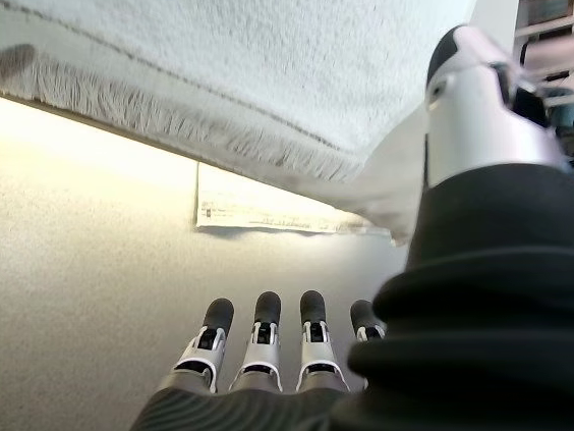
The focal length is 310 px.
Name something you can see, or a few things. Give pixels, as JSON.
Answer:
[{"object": "small paper slip", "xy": [261, 212]}]

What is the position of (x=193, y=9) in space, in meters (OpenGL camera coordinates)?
(-0.074, 0.164, -0.261)

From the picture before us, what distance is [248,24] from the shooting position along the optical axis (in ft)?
0.931

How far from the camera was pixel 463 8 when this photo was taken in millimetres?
383

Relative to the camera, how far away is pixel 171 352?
54.2cm

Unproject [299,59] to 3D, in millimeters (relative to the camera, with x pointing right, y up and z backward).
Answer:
(14, 157, -326)

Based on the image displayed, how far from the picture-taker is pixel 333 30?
31.8 centimetres

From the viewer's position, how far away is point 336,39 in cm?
32.5

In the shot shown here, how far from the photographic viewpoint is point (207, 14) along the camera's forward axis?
0.267 metres

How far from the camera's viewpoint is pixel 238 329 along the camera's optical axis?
63.7 cm

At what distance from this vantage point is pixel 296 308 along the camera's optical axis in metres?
0.748
